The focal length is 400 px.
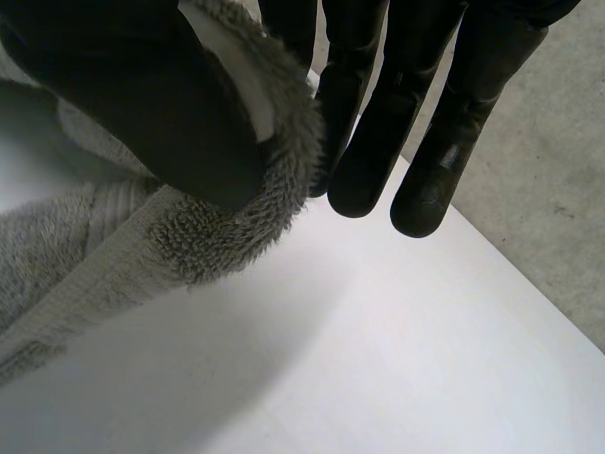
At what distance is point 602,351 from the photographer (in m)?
0.604

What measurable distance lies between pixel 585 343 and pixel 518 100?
0.369m

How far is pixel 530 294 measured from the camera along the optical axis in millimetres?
582

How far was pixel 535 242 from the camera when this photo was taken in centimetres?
61.2

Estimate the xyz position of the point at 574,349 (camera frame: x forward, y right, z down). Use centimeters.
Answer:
(54.3, 37.3, 16.8)

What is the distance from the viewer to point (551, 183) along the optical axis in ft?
1.908

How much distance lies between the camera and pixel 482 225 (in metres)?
0.644

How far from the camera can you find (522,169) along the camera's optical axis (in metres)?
0.595

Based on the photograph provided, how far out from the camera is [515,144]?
590 millimetres

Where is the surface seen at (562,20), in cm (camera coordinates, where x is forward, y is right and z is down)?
(52.7, 34.8, -27.6)

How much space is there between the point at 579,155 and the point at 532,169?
5.9cm

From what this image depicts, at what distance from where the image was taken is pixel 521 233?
61.9 cm

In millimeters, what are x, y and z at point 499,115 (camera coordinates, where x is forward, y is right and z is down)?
(591, 295, -167)

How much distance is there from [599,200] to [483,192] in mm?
151

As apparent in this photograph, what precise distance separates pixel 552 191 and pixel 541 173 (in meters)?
0.031

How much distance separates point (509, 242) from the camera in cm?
63.1
